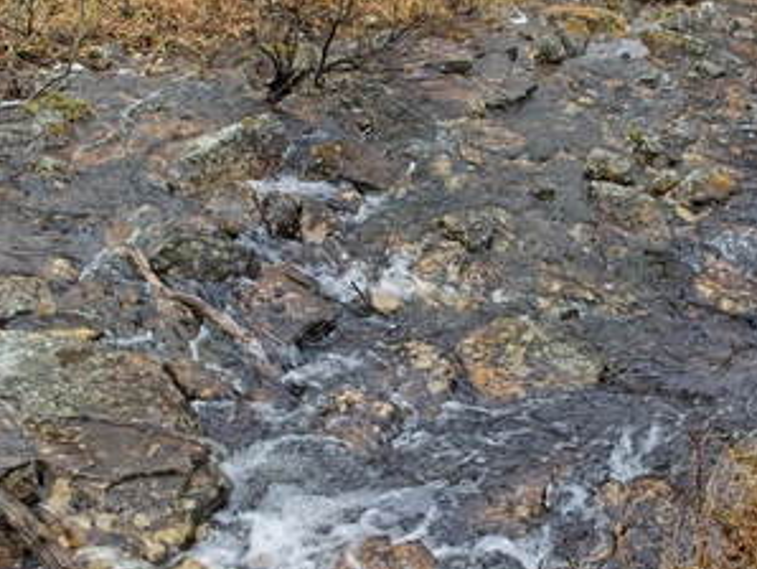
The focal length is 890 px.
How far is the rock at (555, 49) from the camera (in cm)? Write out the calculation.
Edges: (534, 54), (573, 54)
Real span ~ 34.2 cm
Apparent span = 573 - 534 = 39 px
Distance = focal length * real span / apparent span = 890 * 34.2 / 39 = 780.5 cm
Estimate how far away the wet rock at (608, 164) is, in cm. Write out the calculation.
Edges: (585, 162), (635, 170)
Real span ~ 35.3 cm
Apparent span = sqrt((635 - 585)**2 + (170 - 162)**2) = 51 px
Distance = focal length * real span / apparent span = 890 * 35.3 / 51 = 616.0 cm
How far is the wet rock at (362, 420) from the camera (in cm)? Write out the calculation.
Edges: (326, 402), (393, 436)
Real span ~ 35.3 cm
Apparent span = sqrt((393 - 326)**2 + (436 - 402)**2) = 75 px
Distance = focal length * real span / apparent span = 890 * 35.3 / 75 = 418.9 cm
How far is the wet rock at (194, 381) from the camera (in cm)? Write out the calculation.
Edges: (165, 361), (229, 399)
Real span ~ 35.3 cm
Apparent span = sqrt((229 - 165)**2 + (399 - 361)**2) = 74 px
Distance = focal length * real span / apparent span = 890 * 35.3 / 74 = 424.6 cm
